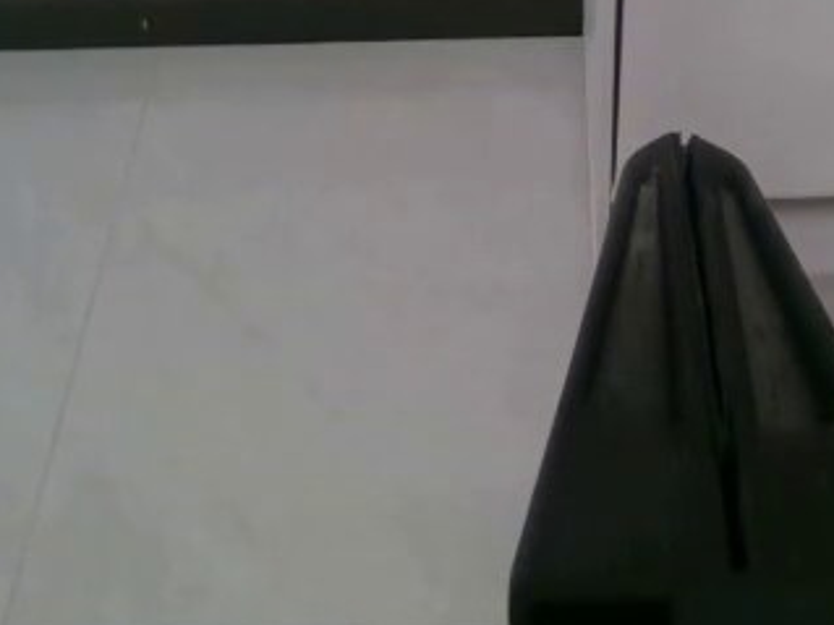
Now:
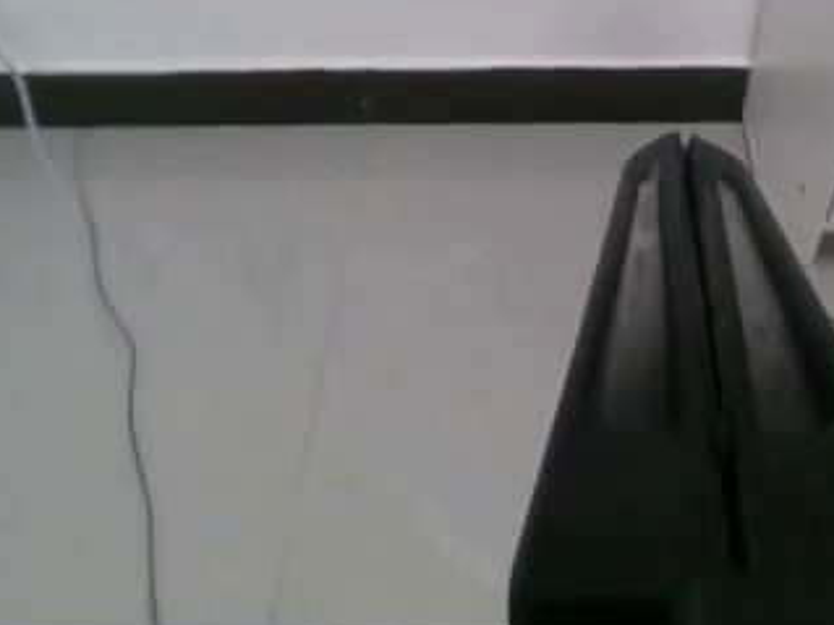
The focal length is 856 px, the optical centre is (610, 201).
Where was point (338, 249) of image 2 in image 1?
[106, 202]
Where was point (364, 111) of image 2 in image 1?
[141, 35]
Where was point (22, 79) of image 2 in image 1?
out of view
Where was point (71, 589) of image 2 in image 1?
out of view
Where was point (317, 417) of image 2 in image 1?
[67, 401]
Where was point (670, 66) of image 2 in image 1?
out of view
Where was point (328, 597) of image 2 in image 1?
[61, 606]
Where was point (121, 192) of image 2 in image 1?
out of view
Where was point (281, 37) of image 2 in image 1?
out of view
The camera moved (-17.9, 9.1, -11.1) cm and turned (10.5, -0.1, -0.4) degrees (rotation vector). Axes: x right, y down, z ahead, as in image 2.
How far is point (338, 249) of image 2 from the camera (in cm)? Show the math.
Match in image 1: (106, 202)
Lens distortion: small
Without the rotation = (106, 202) rotated by (-10.5, 0.1, 0.4) degrees = (99, 357)
Parallax in x = 99 - 338 = -239 px
Pixels from centre = 99 - 610 = -511 px
Depth = (focal length · move right - pixels from centre · move ahead) / parallax = (856 · (-17.9) - (-511) · (-11.1)) / (-239) = (-15322.4 - 5672.1) / (-239) = -20994.5 / (-239) = 87.8 cm
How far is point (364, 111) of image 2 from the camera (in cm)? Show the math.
Match in image 1: (141, 35)
Lens distortion: small
Without the rotation = (141, 35) rotated by (-10.5, 0.1, 0.4) degrees = (152, 191)
Parallax in x = 152 - 364 = -212 px
Pixels from centre = 152 - 610 = -458 px
Depth = (focal length · move right - pixels from centre · move ahead) / parallax = (856 · (-17.9) - (-458) · (-11.1)) / (-212) = (-15322.4 - 5083.8) / (-212) = -20406.2 / (-212) = 96.3 cm
